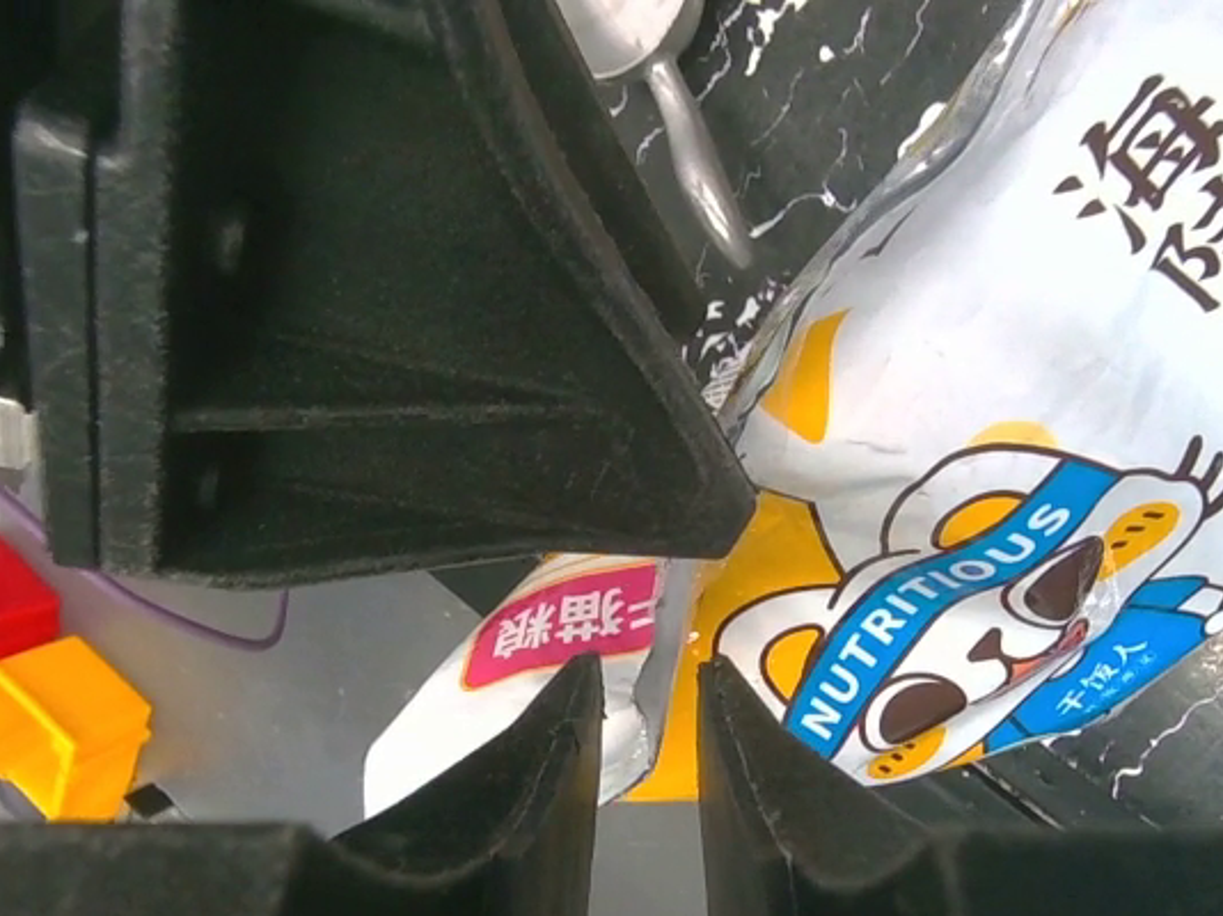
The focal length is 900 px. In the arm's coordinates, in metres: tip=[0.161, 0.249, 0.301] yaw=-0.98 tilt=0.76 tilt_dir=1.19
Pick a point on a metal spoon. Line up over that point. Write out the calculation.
Metal spoon: at (626, 40)
Going straight down, the gripper lands at: (781, 586)
Error right in the picture ≈ -0.149 m
Error up in the picture ≈ 0.177 m
Picture right, in the arm's axes = (cos(yaw), sin(yaw)) = (cos(-0.98), sin(-0.98)) = (0.557, -0.830)
Picture up, in the arm's axes = (-sin(yaw), cos(yaw)) = (0.830, 0.557)
Move = error right × picture right + error up × picture up = -0.149 × (0.557, -0.830) + 0.177 × (0.830, 0.557) = (0.064, 0.222) m
Target = tip + move = (0.161, 0.249) + (0.064, 0.222) = (0.225, 0.471) m
Length of the move = √(0.064² + 0.222²) = 0.231 m
Lined up already (within 0.02 m)? 0.231 ≥ 0.02, so no
